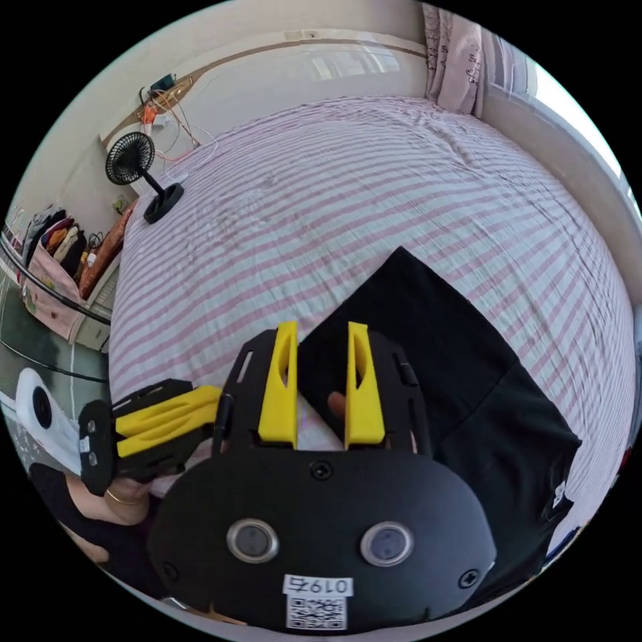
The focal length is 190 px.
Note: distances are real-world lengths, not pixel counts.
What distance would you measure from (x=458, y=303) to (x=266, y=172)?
0.440 metres

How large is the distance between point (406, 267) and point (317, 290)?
0.108 m

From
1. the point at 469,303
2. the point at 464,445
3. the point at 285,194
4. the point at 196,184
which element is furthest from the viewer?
the point at 196,184

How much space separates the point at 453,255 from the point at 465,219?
0.301ft

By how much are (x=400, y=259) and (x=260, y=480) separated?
233mm

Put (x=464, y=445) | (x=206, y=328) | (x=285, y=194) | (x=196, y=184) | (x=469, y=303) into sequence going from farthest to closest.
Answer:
(x=196, y=184) > (x=285, y=194) > (x=206, y=328) > (x=469, y=303) > (x=464, y=445)

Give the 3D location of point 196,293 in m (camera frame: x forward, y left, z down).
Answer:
(0.245, 0.193, -0.049)

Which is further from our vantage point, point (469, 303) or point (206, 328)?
point (206, 328)

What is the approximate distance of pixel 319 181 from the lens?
27.8 centimetres

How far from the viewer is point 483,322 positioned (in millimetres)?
169

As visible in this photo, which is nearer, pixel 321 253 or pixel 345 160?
pixel 321 253

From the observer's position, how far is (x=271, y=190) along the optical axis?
29.0 centimetres

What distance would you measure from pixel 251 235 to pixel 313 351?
20.5cm

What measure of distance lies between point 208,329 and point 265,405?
0.204 m

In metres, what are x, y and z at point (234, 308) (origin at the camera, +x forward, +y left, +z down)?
(0.223, 0.114, -0.023)

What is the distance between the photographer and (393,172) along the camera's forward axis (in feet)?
0.875

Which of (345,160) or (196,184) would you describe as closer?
(345,160)

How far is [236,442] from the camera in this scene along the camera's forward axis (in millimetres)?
54

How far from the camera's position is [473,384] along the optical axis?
0.154 m

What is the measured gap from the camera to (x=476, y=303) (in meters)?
0.181

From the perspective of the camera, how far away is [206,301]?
0.236 m

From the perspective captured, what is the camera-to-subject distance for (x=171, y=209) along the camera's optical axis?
1.205 ft

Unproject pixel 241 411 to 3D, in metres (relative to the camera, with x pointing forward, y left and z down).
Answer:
(0.065, 0.032, 0.033)
